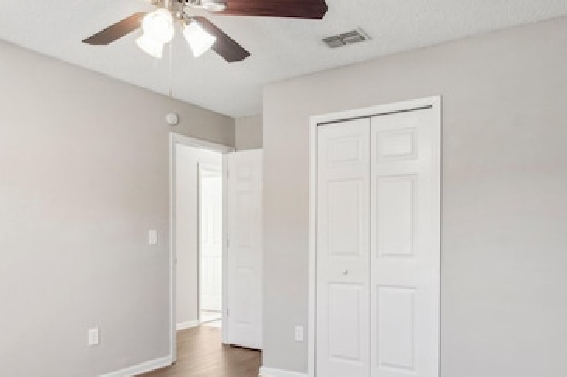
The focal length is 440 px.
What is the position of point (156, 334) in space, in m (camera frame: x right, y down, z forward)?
(-1.19, 1.38, 3.97)

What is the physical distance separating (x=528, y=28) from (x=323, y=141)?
158 cm

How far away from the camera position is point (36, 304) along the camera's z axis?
317 centimetres

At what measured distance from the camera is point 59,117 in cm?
348

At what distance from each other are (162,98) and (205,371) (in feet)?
8.54

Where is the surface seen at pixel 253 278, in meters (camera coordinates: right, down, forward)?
(-0.32, 1.00, 4.67)

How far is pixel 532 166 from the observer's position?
8.95ft

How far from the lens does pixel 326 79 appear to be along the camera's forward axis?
368 centimetres

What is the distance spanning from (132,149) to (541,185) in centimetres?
323

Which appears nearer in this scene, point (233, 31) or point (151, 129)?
point (233, 31)

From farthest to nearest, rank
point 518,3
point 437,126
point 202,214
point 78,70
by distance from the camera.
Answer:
1. point 202,214
2. point 78,70
3. point 437,126
4. point 518,3

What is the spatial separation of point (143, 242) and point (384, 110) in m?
2.39

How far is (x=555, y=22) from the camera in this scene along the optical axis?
2769 mm

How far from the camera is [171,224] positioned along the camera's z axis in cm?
426

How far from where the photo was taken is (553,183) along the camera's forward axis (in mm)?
2642

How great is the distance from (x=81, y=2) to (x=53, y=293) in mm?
2051

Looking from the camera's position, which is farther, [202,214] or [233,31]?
[202,214]

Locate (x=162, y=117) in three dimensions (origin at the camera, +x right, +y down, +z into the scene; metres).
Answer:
(-1.15, -0.65, 4.29)

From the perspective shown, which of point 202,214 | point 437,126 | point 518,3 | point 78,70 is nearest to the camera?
point 518,3

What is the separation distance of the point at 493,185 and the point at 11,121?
3335 mm

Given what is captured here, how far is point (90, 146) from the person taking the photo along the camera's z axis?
12.0 ft

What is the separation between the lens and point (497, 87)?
2.92m

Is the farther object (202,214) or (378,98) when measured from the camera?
(202,214)
